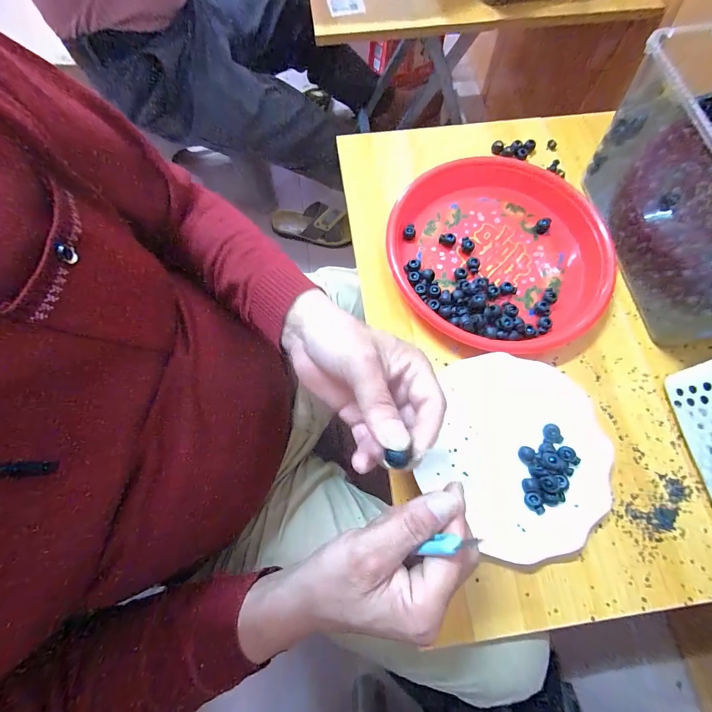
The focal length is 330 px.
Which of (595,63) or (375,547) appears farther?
(595,63)

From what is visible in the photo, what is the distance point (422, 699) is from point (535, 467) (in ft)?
2.401

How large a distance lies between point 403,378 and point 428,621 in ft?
0.461

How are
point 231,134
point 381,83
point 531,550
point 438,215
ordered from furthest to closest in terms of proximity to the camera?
point 381,83 → point 231,134 → point 438,215 → point 531,550

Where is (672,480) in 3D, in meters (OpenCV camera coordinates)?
(0.314, 0.124, 0.324)

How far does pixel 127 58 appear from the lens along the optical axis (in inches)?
23.52

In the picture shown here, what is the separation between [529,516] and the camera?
302 millimetres

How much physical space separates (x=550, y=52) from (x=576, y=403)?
134.1 centimetres

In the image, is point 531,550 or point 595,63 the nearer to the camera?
point 531,550

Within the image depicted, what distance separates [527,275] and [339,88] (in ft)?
3.376

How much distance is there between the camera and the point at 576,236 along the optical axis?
15.73 inches

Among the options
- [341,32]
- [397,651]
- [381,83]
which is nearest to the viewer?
[397,651]

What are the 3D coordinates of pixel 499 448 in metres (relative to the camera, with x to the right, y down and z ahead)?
(0.145, 0.094, 0.329)

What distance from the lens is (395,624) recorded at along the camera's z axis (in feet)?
0.599

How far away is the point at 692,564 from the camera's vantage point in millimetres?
300

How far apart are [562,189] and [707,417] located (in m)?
0.294

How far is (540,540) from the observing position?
290 mm

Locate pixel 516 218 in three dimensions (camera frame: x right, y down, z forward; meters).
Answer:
(0.203, -0.175, 0.413)

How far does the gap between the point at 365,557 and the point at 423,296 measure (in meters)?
0.269

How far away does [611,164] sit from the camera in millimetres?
398

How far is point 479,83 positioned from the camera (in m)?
1.238

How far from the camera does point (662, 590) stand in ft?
0.967

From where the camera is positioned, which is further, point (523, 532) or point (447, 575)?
point (523, 532)
